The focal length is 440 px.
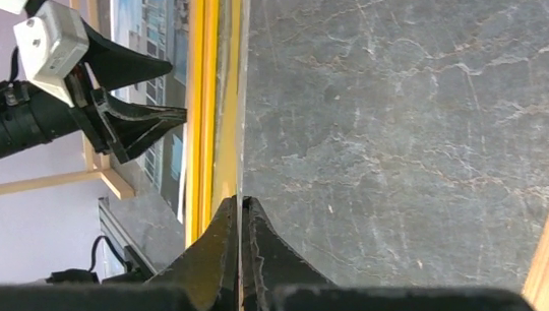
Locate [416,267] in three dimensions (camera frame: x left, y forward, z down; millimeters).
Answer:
(-77, 245, 61)

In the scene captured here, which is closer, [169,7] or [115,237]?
[169,7]

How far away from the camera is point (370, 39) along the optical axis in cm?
24.9

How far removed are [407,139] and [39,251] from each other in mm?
875

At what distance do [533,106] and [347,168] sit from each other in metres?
0.115

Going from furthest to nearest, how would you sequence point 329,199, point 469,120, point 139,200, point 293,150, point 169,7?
point 139,200 → point 169,7 → point 293,150 → point 329,199 → point 469,120

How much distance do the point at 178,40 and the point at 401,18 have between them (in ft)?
0.929

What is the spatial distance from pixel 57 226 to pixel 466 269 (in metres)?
0.871

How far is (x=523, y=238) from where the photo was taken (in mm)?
196

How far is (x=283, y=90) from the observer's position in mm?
324

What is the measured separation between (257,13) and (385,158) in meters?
0.158

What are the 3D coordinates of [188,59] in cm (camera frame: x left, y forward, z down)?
(8.1, 41.0, -9.1)

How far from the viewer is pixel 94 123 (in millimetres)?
371

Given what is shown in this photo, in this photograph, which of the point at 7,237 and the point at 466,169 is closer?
the point at 466,169

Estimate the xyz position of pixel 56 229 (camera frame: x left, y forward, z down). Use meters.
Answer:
(0.458, 0.889, 0.154)

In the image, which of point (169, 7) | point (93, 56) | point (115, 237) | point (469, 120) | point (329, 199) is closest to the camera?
point (469, 120)

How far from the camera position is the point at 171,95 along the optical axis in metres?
0.490

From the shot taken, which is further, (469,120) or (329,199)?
(329,199)

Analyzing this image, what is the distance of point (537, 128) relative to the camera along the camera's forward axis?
185 millimetres

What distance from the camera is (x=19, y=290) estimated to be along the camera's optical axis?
3.3cm

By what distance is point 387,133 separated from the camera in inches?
9.78

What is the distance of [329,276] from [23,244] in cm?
78.3

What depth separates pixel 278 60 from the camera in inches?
12.73
